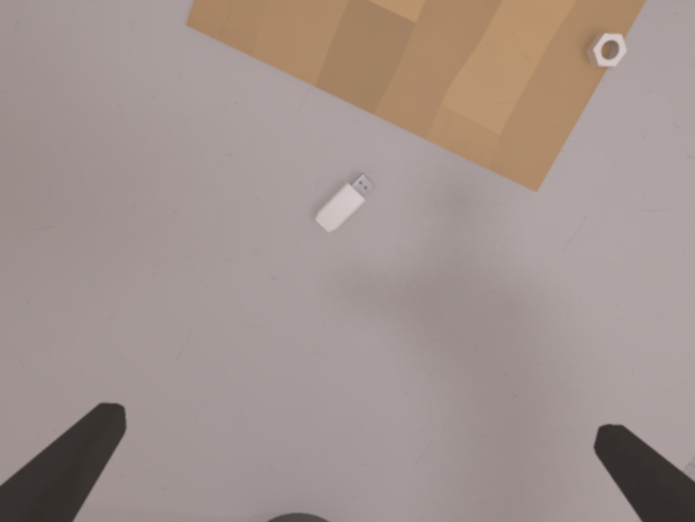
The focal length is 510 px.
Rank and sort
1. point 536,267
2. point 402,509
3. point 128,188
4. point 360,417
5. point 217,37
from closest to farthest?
point 217,37
point 128,188
point 536,267
point 360,417
point 402,509

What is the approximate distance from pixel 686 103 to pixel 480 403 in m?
0.271

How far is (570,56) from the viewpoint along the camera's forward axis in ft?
1.122

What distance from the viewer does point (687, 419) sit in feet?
1.429

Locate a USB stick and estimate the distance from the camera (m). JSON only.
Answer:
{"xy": [343, 203], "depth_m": 0.364}

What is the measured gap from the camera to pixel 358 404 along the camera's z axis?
424mm

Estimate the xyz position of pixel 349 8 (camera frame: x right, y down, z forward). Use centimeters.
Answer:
(0.1, -16.5, 33.0)

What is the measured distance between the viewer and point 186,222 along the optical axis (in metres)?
0.373

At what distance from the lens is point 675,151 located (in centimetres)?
36.6

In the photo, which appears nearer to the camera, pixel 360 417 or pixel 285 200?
pixel 285 200

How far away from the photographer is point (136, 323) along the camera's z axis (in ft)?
1.301

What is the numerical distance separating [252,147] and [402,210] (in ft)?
0.386

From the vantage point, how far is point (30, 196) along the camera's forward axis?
0.364m

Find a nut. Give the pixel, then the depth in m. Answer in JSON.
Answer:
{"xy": [615, 51], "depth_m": 0.336}

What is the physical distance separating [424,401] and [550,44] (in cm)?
28.5

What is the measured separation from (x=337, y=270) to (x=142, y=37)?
0.686 feet

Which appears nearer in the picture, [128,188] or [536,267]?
[128,188]

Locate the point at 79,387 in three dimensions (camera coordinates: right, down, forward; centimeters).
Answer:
(-22.0, 10.4, 41.2)

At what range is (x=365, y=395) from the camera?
42.1 centimetres
